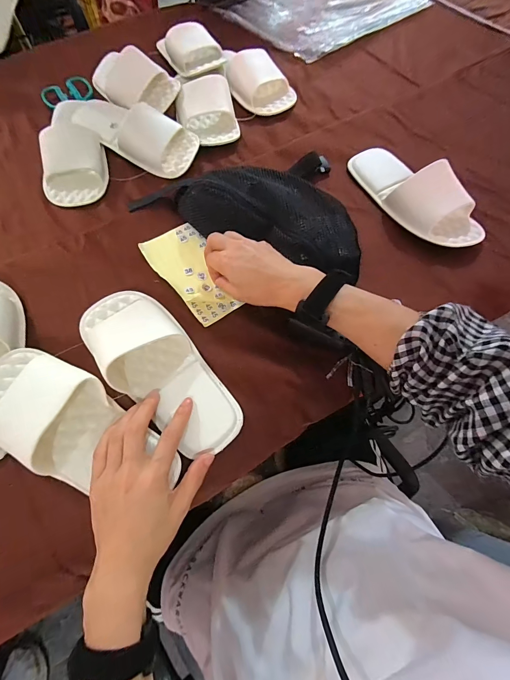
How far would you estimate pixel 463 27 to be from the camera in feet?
2.343

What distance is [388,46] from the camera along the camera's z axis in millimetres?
718

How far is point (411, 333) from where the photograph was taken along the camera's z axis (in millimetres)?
275

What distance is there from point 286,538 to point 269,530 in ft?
0.138

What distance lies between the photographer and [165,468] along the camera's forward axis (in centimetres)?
30.6

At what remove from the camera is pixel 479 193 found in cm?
50.1

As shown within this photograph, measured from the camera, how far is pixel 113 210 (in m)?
0.499

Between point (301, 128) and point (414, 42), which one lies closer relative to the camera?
point (301, 128)

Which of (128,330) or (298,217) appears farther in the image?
(298,217)

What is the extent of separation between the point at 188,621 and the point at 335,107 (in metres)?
0.854

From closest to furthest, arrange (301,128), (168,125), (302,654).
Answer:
(302,654), (168,125), (301,128)

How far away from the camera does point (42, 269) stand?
0.447 meters

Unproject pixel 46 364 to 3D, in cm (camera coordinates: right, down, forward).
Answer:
(-23.0, 2.7, 35.3)

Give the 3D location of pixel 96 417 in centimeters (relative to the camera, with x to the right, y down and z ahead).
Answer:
(-17.3, 8.5, 35.0)

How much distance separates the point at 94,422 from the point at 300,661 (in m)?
0.300

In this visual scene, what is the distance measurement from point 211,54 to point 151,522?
80.2 centimetres

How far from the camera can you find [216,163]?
1.764 feet

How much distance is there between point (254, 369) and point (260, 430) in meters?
0.069

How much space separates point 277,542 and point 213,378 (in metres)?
0.224

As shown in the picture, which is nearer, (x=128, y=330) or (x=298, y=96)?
(x=128, y=330)

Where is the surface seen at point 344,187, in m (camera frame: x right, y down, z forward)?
(0.145, -0.247, 0.519)

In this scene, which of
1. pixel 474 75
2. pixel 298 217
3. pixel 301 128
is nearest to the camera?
pixel 298 217

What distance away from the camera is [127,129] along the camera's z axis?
48.7cm
